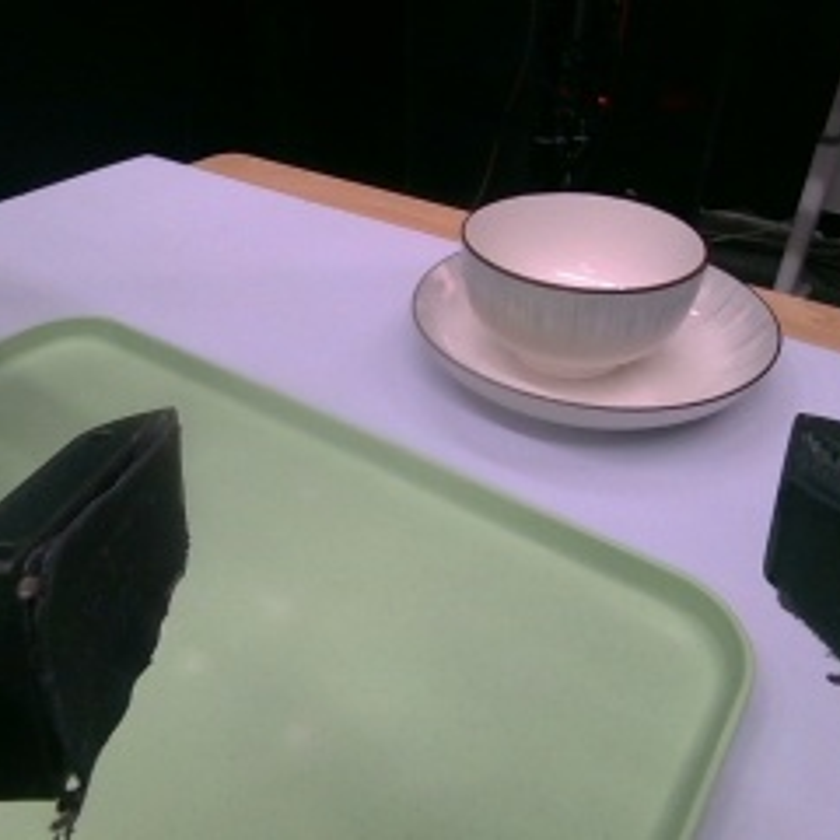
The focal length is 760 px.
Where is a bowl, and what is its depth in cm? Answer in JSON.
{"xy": [586, 264], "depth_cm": 39.8}
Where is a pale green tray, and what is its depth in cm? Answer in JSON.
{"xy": [442, 673], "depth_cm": 24.6}
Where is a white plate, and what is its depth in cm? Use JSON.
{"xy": [684, 383], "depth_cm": 36.6}
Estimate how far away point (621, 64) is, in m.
1.95
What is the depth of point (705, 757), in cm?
21.7
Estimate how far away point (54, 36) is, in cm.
116.1
